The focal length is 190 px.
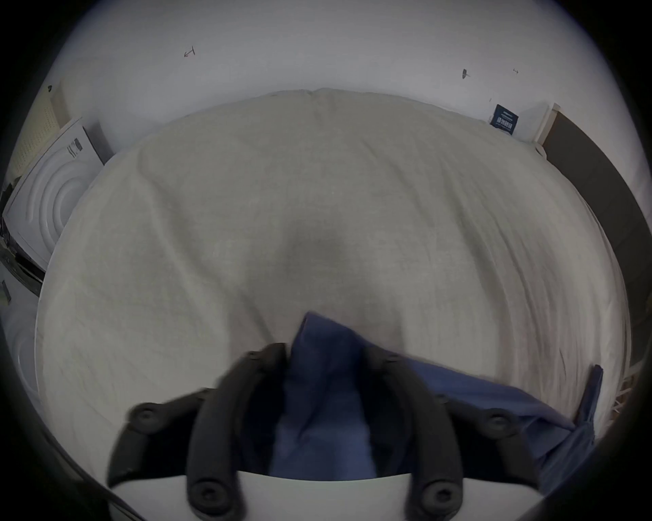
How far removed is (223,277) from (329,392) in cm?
10.4

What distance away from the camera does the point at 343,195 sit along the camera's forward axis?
168mm

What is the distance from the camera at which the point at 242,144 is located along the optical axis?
22.7 centimetres

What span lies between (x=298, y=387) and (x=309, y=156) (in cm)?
22.2

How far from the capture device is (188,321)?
11.0cm

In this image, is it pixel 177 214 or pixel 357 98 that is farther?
pixel 357 98

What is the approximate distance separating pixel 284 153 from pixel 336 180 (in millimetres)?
82

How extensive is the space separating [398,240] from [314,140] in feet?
0.592

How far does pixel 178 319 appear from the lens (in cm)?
11.0

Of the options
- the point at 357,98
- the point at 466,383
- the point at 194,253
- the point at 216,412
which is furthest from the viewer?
the point at 357,98

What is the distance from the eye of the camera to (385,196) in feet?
0.558

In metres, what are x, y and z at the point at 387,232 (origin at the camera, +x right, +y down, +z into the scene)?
(0.049, -0.024, 0.149)

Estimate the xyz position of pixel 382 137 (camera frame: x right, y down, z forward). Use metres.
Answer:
(0.081, -0.181, 0.237)

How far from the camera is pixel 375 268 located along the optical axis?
5.22 inches

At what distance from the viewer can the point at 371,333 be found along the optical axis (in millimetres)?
111

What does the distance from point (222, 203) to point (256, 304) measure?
111 millimetres

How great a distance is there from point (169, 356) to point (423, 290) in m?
0.187

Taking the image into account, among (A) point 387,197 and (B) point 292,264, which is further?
(A) point 387,197

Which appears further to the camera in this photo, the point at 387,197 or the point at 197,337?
the point at 387,197

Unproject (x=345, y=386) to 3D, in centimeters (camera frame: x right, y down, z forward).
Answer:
(1.1, 7.3, 9.8)

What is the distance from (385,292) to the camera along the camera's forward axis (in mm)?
124

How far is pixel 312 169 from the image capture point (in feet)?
0.618

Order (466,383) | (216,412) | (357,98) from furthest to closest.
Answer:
(357,98) → (466,383) → (216,412)
